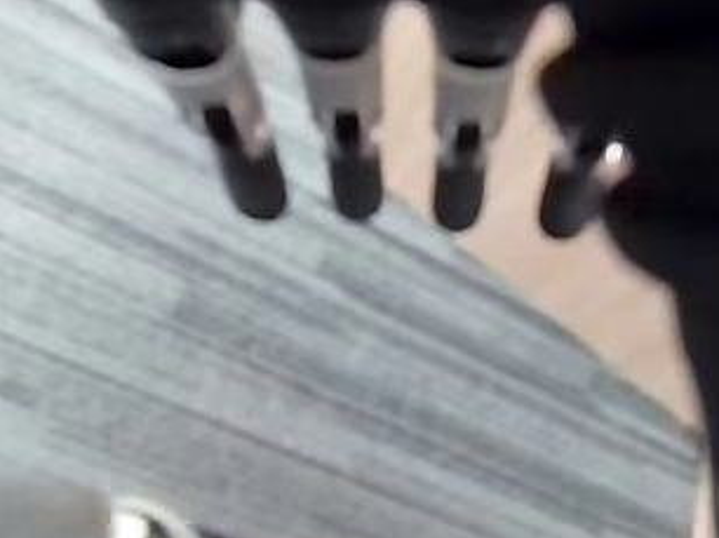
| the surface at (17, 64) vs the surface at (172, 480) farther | surface at (17, 64) |
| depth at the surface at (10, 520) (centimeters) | 13.6 |
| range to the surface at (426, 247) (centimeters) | 55.9 |
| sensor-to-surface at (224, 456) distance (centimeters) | 43.5 |
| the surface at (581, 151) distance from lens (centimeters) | 10.2 |
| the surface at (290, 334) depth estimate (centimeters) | 48.7 |
